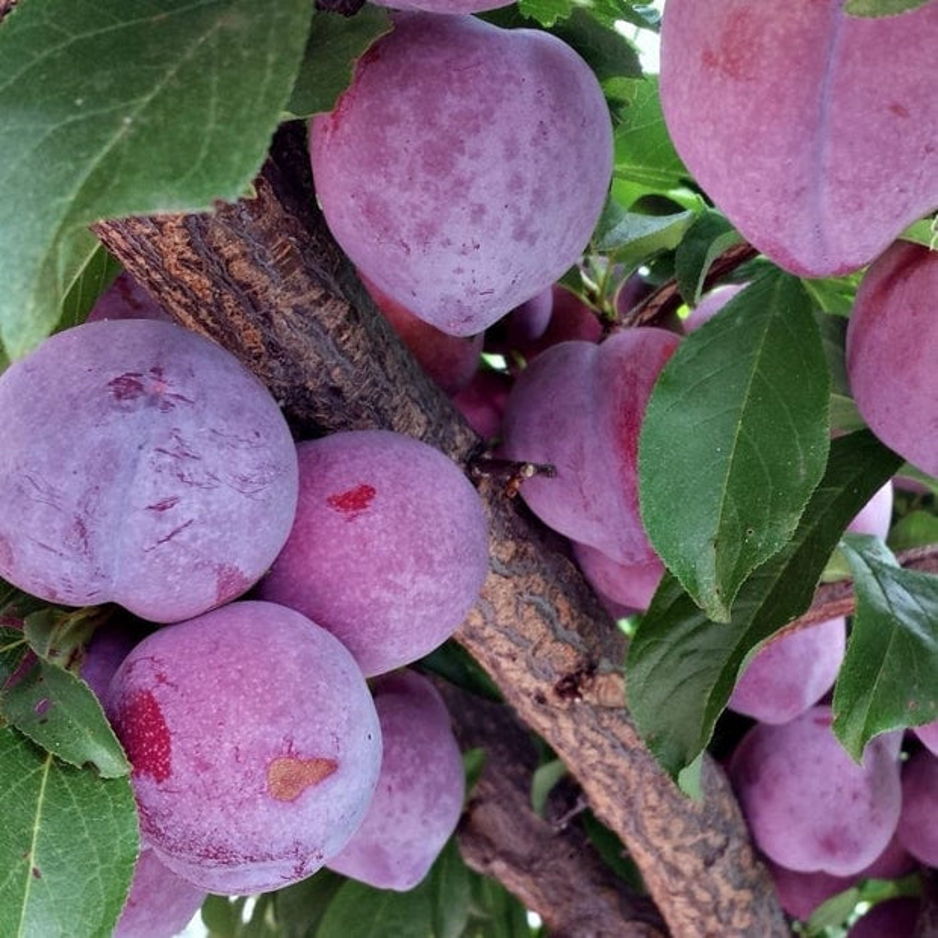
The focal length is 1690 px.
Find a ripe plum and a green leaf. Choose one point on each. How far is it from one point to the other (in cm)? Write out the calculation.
Ripe plum: at (465, 167), depth ~ 28.9 cm
Green leaf: at (736, 439), depth ~ 31.5 cm
Gap across the image ~ 6.8 cm
Depth gap = 31.5 - 28.9 = 2.6 cm
Straight-line distance = sqrt(gap across the image**2 + depth gap**2) = sqrt(6.8**2 + 2.6**2) = 7.3 cm
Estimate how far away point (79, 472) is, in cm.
27.7
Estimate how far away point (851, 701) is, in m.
0.34
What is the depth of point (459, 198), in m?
0.29
